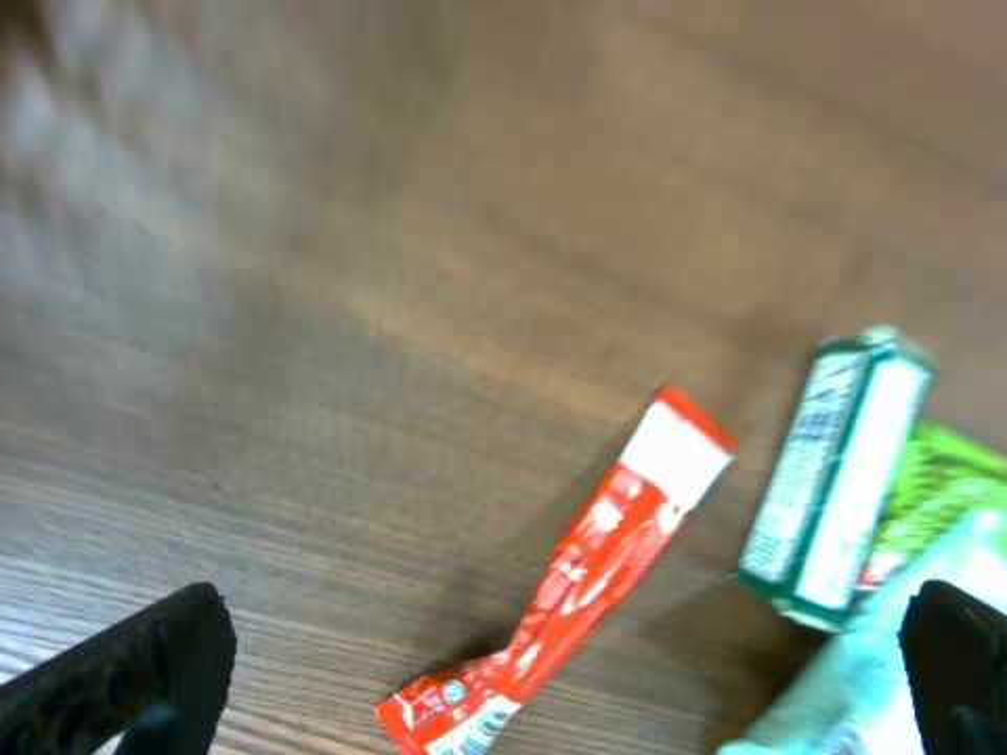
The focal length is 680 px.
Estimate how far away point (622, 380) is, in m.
0.241
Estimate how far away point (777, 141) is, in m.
0.258
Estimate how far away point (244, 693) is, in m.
0.210
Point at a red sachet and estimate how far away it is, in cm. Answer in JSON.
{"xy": [441, 716], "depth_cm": 21.5}
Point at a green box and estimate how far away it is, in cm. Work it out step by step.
Location: (810, 537)
Edge pixels: (785, 612), (886, 328)
Size in pixels = √((886 - 785)² + (612 - 328)²) = 301 px
Actual size ≈ 10.0 cm
Distance = focal length · actual size / size in pixels = 680 · 10.0 / 301 = 22.6 cm
